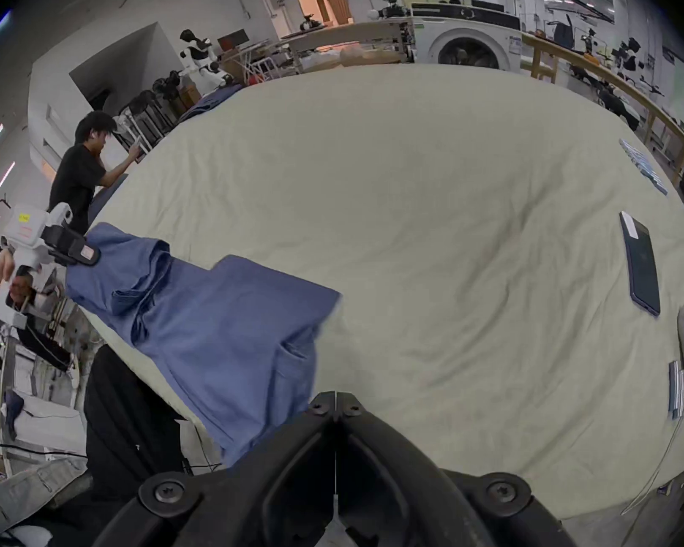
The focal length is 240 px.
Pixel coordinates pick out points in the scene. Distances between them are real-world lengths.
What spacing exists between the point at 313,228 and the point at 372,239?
79 mm

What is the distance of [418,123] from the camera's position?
38.7 centimetres

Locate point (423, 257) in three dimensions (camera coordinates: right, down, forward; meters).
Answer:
(0.088, -0.018, 0.248)

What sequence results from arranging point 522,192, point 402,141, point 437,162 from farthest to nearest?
point 402,141
point 437,162
point 522,192

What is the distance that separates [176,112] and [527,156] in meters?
5.372

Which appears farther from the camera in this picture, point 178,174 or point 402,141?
point 178,174

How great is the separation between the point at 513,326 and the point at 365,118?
17.77 inches

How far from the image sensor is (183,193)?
1.445 ft

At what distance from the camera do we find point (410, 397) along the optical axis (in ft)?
0.604

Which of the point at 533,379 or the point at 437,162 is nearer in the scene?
the point at 533,379

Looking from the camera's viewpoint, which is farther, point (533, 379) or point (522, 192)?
point (522, 192)

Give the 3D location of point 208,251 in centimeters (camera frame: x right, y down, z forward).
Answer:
(-20.2, -3.6, 32.9)

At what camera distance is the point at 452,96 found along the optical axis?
1.428ft

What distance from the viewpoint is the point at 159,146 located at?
738 millimetres

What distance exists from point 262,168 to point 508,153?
43.1 centimetres

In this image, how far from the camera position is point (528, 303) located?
194mm

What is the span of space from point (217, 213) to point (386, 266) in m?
0.301

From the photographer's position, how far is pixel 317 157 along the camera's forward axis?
0.385m

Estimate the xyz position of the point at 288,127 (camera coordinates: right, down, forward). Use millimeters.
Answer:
(-119, -337, 479)

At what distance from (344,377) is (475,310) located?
5.49 inches

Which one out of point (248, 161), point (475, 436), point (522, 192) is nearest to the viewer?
point (475, 436)

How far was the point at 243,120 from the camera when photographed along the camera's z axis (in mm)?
587

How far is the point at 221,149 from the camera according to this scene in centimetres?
50.6
